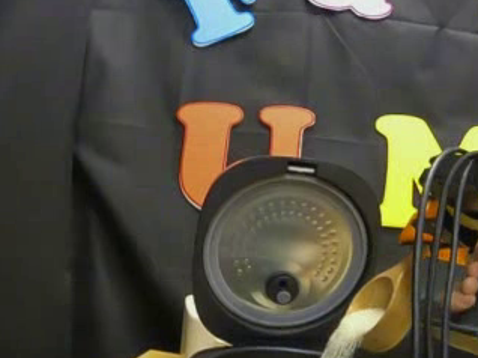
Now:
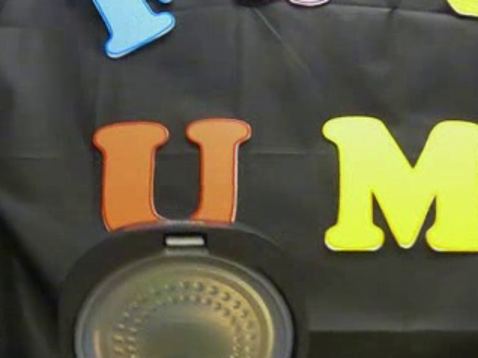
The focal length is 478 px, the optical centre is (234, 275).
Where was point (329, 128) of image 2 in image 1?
[381, 123]
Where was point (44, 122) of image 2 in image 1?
[133, 95]
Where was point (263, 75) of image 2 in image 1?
[328, 74]
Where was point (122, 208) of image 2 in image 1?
[197, 175]
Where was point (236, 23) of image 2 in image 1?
[308, 27]
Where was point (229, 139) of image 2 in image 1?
[296, 124]
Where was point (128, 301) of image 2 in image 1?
[248, 215]
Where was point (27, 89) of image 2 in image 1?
[120, 65]
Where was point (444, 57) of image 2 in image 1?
out of view
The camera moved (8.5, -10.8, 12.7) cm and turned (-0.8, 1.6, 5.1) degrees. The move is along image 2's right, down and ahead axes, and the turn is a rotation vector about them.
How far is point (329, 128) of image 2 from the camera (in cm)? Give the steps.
Same point in image 1: (381, 123)
Lens distortion: too large to triangulate
Depth ~ 86.1 cm
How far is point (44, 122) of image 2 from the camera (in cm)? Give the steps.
Same point in image 1: (133, 95)
Lens distortion: too large to triangulate
Depth ~ 86.2 cm
